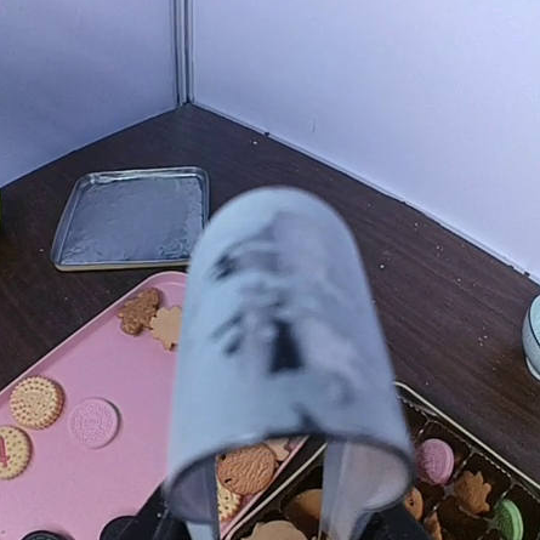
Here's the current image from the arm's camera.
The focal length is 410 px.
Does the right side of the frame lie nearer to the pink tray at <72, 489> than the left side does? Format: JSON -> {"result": "no"}
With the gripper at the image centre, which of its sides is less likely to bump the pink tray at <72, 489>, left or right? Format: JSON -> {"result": "right"}
